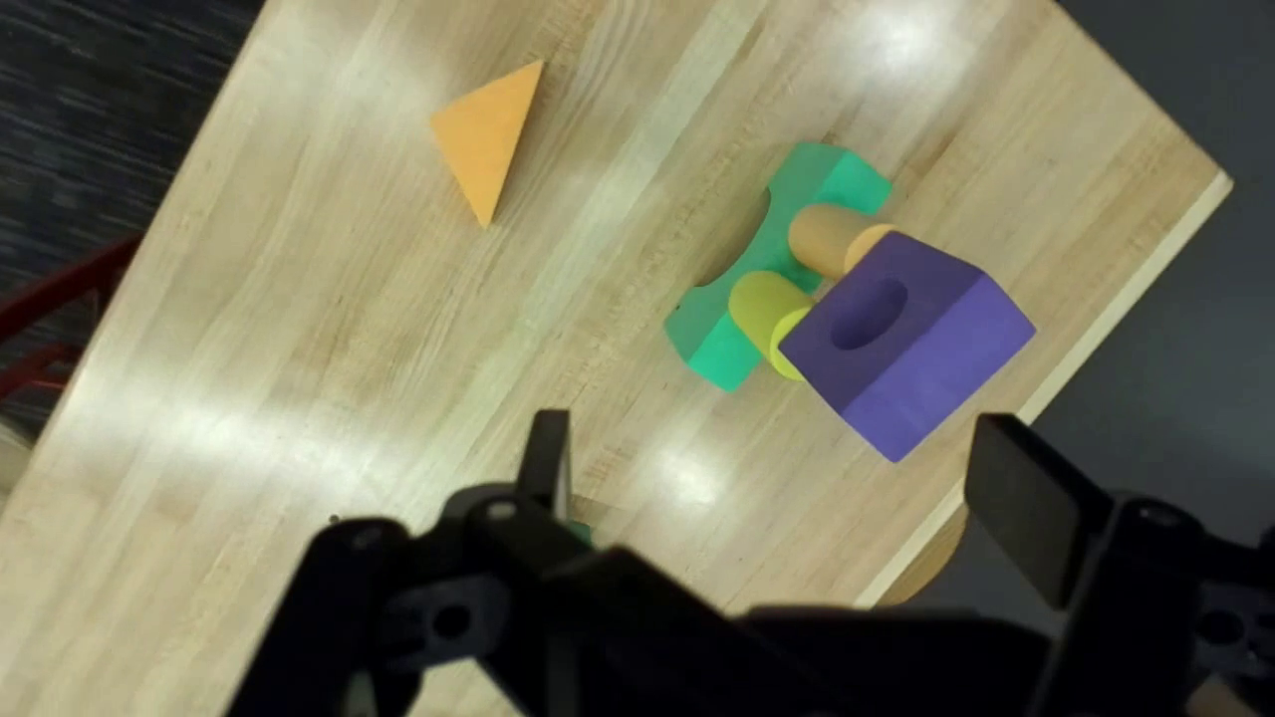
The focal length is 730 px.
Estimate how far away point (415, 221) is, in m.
0.458
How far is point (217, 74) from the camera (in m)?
1.266
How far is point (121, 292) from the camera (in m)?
0.447
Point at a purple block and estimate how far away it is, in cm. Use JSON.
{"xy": [906, 350], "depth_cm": 27.9}
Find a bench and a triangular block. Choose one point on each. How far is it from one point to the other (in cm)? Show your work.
Bench: pixel (398, 300), depth ≈ 47.3 cm
Triangular block: pixel (488, 140), depth ≈ 41.2 cm
Gap across the image ≈ 11.1 cm
Depth gap = 47.3 - 41.2 = 6.1 cm
Distance = sqrt(gap across the image^2 + depth gap^2) = sqrt(11.1^2 + 6.1^2) = 12.7 cm
